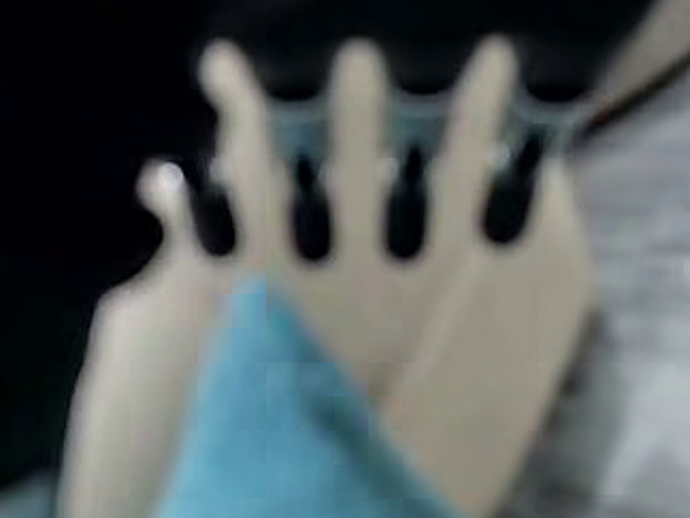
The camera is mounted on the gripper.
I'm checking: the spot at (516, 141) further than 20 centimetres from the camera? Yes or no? no
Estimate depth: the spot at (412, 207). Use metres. Approximately 0.151 metres.
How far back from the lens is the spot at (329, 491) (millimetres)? Close to 156 millimetres.
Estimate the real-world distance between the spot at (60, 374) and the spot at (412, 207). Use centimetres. Estimated: 8.2 centimetres.
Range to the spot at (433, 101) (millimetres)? Around 113 millimetres.
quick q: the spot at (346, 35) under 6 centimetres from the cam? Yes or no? no
